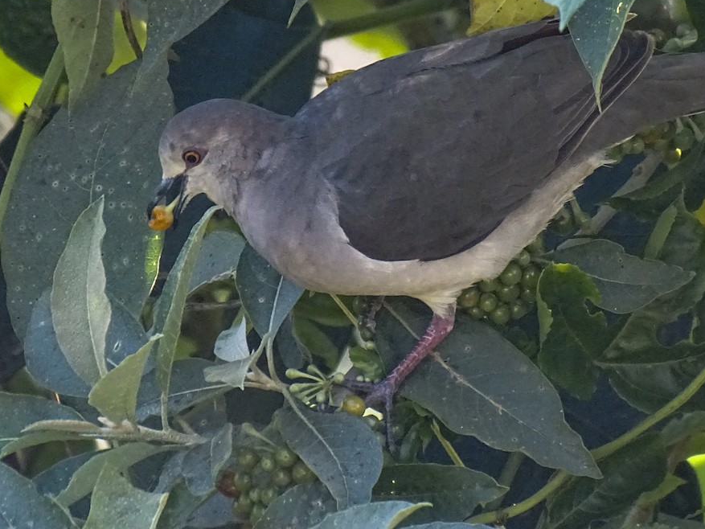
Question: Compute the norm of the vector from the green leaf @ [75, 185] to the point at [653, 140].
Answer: 0.224 metres.

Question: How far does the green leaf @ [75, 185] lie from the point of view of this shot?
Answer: 0.540 metres.

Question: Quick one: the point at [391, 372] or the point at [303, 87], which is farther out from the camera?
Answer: The point at [303, 87].

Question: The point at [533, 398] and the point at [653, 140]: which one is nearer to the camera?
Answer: The point at [533, 398].

